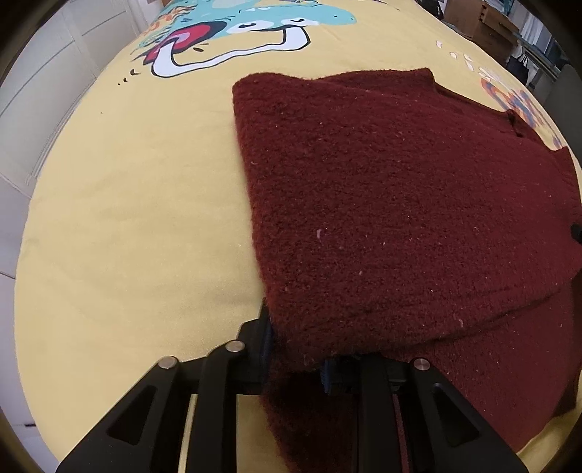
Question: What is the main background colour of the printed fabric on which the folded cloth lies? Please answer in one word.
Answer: Yellow

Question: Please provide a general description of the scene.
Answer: A dark red cloth item, partly folded over, lies on a pale yellow fabric surface decorated with colourful cartoon-like prints. Black gripper fingers reach in from the bottom of the view and are positioned at the edge of the cloth. Some indistinct items are visible in the background at the upper right.

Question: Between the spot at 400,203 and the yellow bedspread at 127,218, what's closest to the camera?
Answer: The spot at 400,203

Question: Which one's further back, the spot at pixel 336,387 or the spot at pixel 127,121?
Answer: The spot at pixel 127,121

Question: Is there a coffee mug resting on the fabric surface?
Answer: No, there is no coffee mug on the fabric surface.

